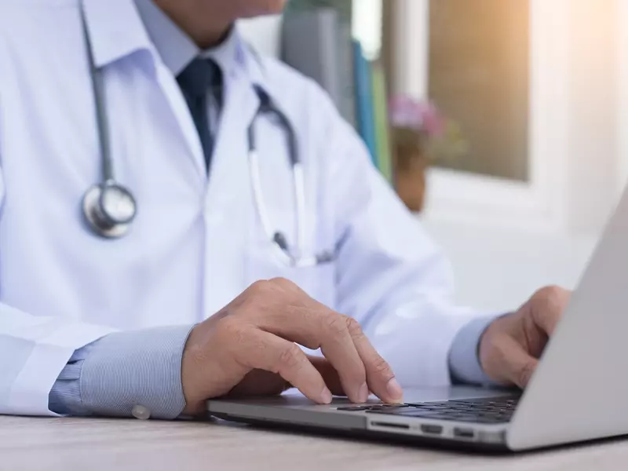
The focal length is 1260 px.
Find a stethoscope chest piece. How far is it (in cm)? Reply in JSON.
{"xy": [109, 209], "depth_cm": 114.4}
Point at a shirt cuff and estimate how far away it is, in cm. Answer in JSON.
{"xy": [124, 374], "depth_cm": 91.0}
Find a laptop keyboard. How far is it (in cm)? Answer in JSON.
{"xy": [449, 409], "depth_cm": 81.4}
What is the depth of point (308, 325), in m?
0.894
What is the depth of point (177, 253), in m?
1.209
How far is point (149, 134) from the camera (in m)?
1.216
